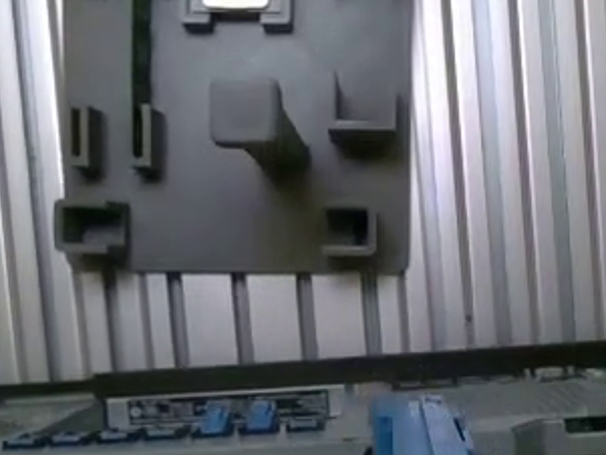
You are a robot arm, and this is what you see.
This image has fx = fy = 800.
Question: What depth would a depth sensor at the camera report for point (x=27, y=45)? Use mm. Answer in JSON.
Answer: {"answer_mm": 509}

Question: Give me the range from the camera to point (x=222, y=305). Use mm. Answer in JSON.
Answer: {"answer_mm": 485}

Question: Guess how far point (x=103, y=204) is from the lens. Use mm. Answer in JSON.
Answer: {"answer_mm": 456}

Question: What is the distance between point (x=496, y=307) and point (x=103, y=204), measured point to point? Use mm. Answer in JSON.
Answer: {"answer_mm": 233}

